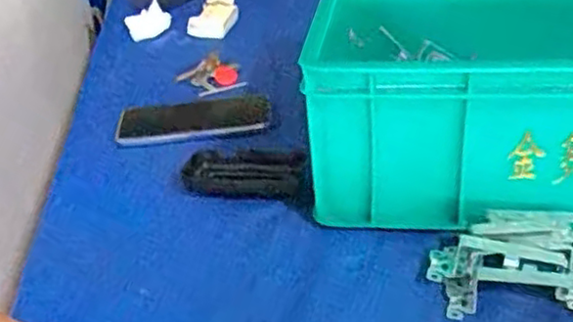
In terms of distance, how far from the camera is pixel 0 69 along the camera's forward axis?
1.259m

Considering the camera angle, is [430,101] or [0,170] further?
[0,170]

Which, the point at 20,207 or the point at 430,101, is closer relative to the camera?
the point at 430,101

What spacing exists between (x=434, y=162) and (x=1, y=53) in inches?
39.66

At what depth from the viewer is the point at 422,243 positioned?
52.3cm

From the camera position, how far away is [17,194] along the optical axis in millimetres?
1243

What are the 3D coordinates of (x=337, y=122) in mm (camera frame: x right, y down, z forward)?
(39, -29, 509)

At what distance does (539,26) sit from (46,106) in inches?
36.93

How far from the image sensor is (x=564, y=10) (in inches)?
27.34

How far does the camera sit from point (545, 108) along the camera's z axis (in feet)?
1.541

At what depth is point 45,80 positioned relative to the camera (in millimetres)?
1306

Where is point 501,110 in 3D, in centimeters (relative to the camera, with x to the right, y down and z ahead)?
(15.2, -3.6, 47.7)

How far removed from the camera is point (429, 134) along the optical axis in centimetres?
50.3

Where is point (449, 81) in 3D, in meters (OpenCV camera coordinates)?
(0.114, -0.055, 0.470)

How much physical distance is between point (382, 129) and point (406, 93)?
0.036 m

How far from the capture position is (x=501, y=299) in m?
0.467

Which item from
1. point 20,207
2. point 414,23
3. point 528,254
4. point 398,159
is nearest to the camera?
point 528,254

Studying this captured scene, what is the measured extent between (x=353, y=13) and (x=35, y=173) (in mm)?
779

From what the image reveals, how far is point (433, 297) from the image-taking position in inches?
19.50

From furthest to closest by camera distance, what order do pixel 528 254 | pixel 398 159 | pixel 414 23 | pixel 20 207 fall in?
pixel 20 207
pixel 414 23
pixel 398 159
pixel 528 254

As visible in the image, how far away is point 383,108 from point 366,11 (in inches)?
10.73

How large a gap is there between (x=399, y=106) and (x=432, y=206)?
9.3 cm
